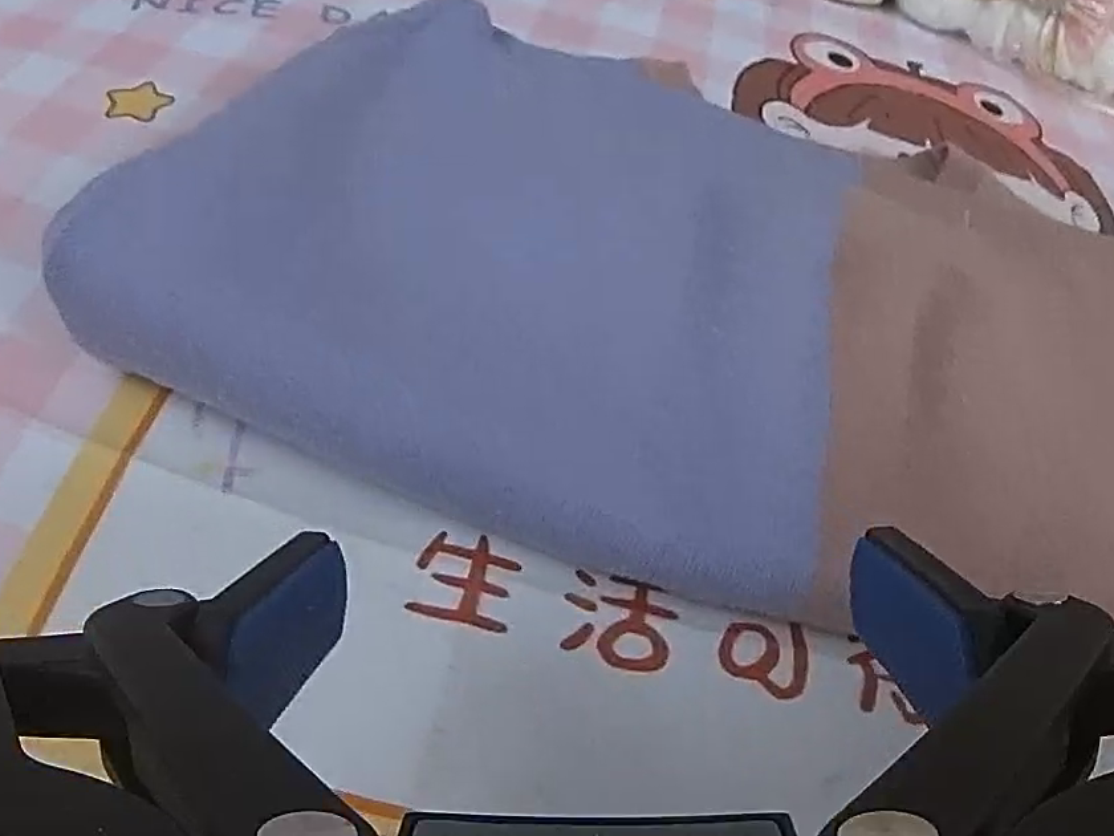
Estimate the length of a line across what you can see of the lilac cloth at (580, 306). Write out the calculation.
Physical size ≈ 18.6 cm
Endpoints: (183, 135), (828, 413)
Size in pixels = √((828 - 183)² + (413 - 135)²) = 702 px
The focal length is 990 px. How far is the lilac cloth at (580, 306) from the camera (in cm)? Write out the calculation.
Depth = focal length × physical size / size in pixels = 990 × 18.6 / 702 = 26.2 cm
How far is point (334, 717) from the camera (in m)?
0.190
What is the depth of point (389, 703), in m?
0.195
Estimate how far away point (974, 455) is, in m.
0.252
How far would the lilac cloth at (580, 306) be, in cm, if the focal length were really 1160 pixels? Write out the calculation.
Depth = focal length × physical size / size in pixels = 1160 × 18.6 / 702 = 30.7 cm
